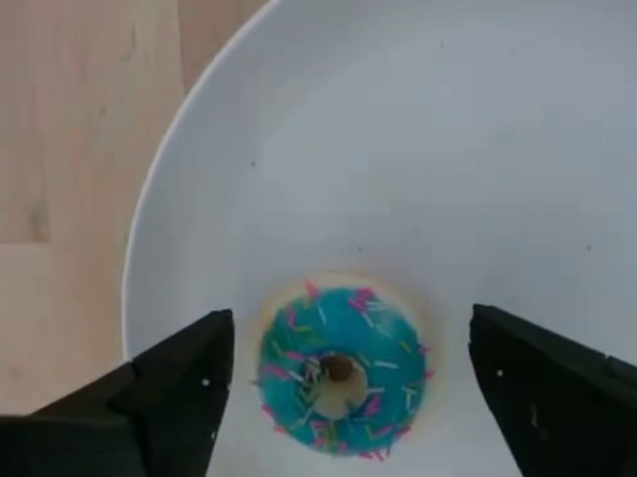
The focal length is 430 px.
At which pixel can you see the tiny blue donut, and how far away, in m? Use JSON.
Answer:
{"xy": [337, 371], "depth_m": 0.105}

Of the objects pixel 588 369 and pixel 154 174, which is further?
pixel 154 174

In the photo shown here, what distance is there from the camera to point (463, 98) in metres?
0.105

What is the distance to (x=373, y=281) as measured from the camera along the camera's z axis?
0.112 m

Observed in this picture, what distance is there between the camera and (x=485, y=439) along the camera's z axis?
11.6 cm

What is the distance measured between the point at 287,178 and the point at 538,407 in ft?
0.244

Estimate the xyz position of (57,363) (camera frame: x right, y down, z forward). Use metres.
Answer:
(-0.086, 0.042, 0.139)

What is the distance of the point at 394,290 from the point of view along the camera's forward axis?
11.2 centimetres

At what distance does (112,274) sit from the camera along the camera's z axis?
13.1 cm

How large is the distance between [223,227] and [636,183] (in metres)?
0.102

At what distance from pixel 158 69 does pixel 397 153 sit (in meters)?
0.071

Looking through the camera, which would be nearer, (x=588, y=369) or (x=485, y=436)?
(x=588, y=369)

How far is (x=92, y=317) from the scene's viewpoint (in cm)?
13.5

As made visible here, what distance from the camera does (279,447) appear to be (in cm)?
11.9

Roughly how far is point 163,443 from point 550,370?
2.59 inches

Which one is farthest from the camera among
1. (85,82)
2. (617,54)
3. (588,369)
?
(85,82)

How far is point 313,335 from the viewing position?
10.3cm

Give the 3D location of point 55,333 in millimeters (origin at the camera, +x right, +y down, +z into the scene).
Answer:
(-86, 31, 137)
